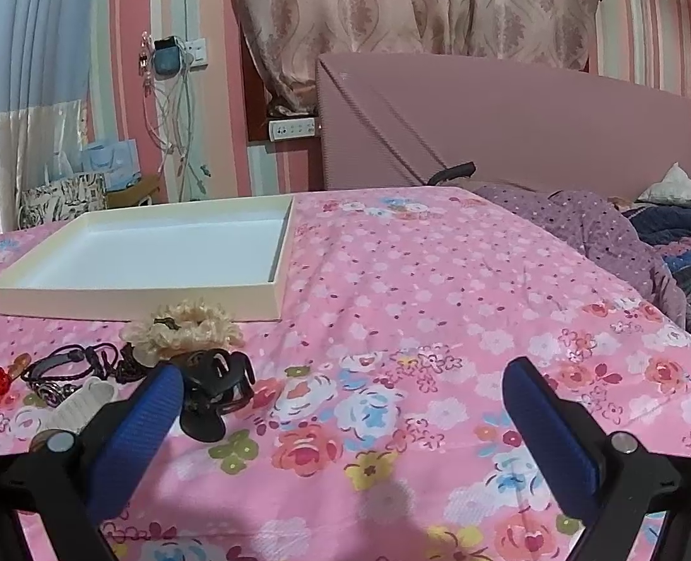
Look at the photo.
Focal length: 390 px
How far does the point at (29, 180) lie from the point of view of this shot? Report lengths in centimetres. Around 72.7 centimetres
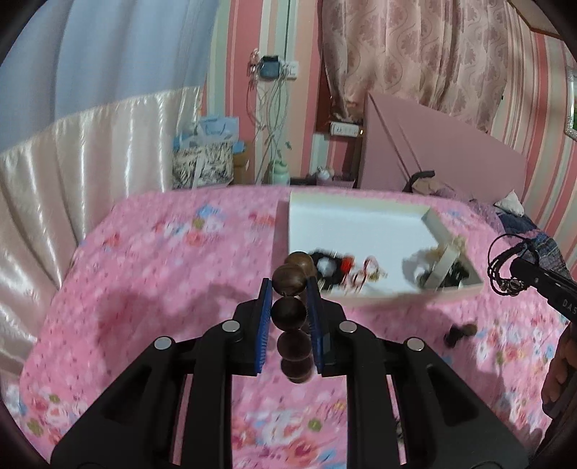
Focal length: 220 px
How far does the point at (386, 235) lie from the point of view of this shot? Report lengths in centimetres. Around 39.2 centimetres
